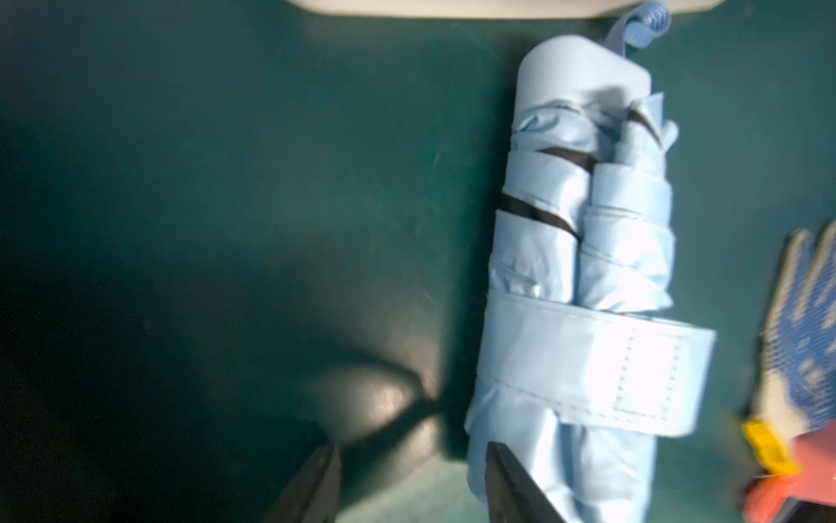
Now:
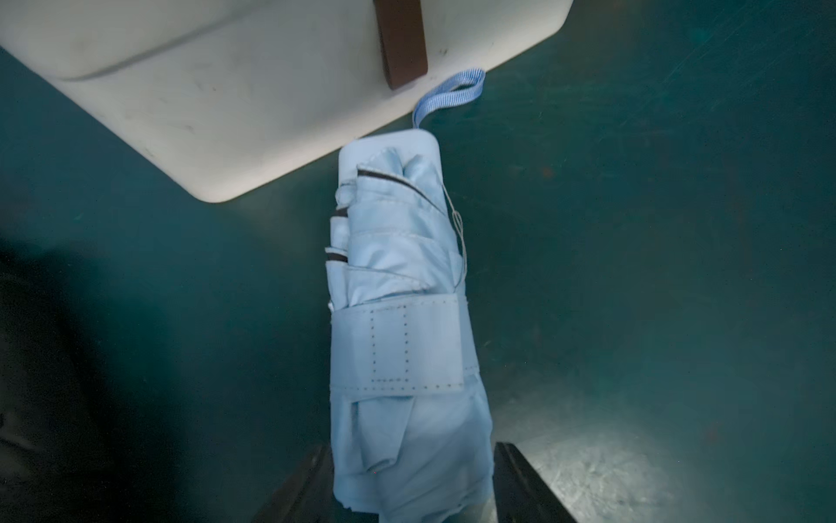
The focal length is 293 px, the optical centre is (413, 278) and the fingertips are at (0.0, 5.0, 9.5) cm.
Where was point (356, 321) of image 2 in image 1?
[602, 332]
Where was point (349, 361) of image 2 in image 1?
[575, 375]
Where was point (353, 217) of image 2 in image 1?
[614, 183]
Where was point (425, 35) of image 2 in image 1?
out of view
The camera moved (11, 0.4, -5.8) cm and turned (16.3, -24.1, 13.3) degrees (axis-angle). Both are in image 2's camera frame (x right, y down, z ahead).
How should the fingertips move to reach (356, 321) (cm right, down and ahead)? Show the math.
Same point in image 1: (602, 332)
Lens distortion: small
Corrected for the turn = (602, 332) rotated by (-16.3, 24.1, -13.3) degrees = (936, 387)
Parallax in x = 936 − 356 = 580 px
Pixels from centre = 936 − 413 = 523 px
Depth = (focal length × move right − pixels from centre × move ahead) ÷ parallax = (293 × 11 − 523 × (-5.8)) ÷ 580 = (3223 − (-3033.4)) ÷ 580 = 6256.4 ÷ 580 = 10.8 cm
Right of the camera = (x − centre x) × depth ÷ focal length = (356 − 413) × 10.8 ÷ 293 = -2.1 cm
Down from the camera = (y − centre y) × depth ÷ focal length = (321 − 278) × 10.8 ÷ 293 = 1.6 cm
From the fingertips = (right, down, depth) − fingertips = (-2.1, 1.6, 10.8) − (0.0, 5.0, 9.5) = (-2.1, -3.4, 1.3) cm
If I closed now, would that point be between the fingertips? no
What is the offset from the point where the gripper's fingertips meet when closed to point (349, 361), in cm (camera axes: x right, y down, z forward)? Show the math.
Same point in image 1: (575, 375)
Lens distortion: small
Corrected for the turn = (575, 375) rotated by (-16.3, 24.1, -13.3) degrees = (918, 473)
Parallax in x = 918 − 349 = 569 px
Pixels from centre = 918 − 413 = 505 px
Depth = (focal length × move right − pixels from centre × move ahead) ÷ parallax = (293 × 11 − 505 × (-5.8)) ÷ 569 = (3223 − (-2929)) ÷ 569 = 6152 ÷ 569 = 10.8 cm
Right of the camera ≈ -2.4 cm
Down from the camera ≈ 2.9 cm
From the fingertips = (right, down, depth) − fingertips = (-2.4, 2.9, 10.8) − (0.0, 5.0, 9.5) = (-2.4, -2.1, 1.3) cm
If I closed now, would that point be between the fingertips? no
